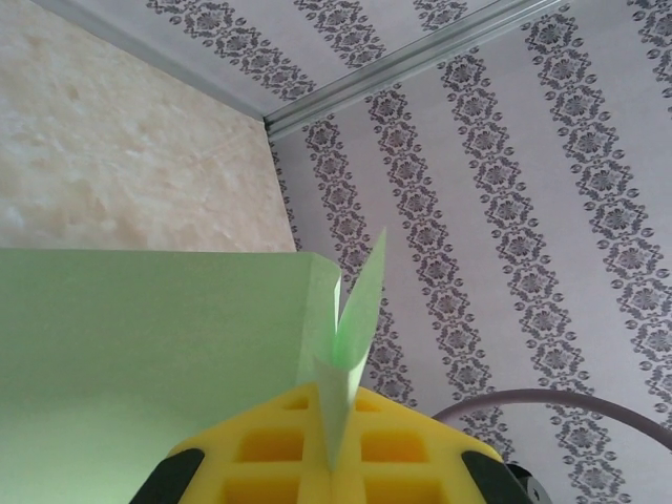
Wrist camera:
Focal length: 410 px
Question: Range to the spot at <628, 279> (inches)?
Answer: Roughly 23.1 in.

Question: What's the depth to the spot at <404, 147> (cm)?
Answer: Roughly 72.1 cm.

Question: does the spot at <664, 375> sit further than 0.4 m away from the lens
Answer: Yes.

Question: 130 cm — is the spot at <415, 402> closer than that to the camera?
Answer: Yes.

